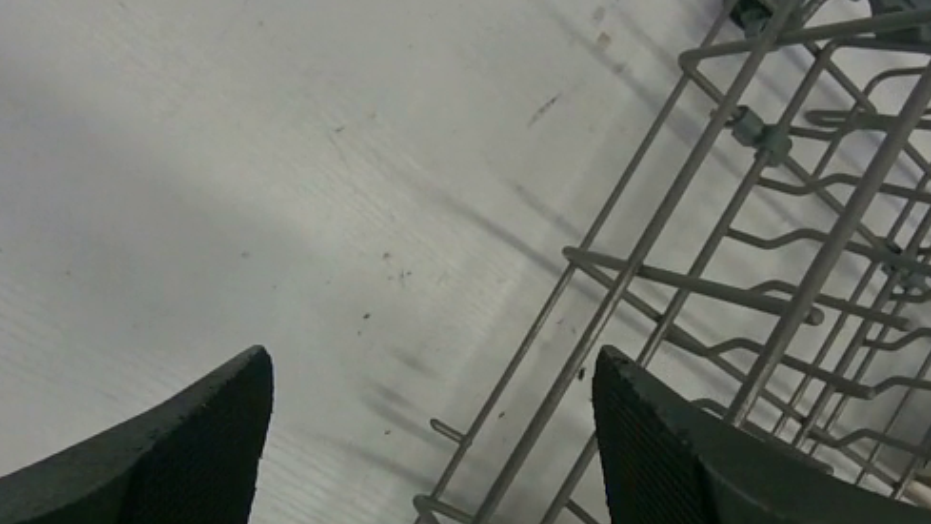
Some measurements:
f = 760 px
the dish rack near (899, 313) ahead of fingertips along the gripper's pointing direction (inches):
6.5
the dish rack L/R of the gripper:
right
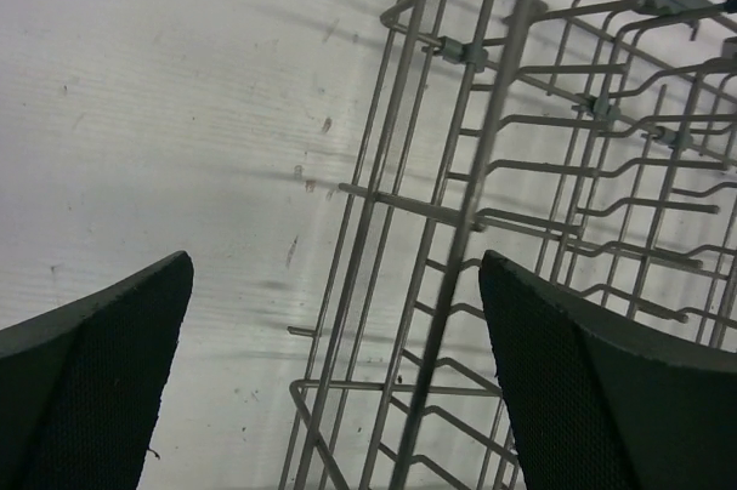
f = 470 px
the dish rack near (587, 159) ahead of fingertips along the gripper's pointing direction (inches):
6.4
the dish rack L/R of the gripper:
right
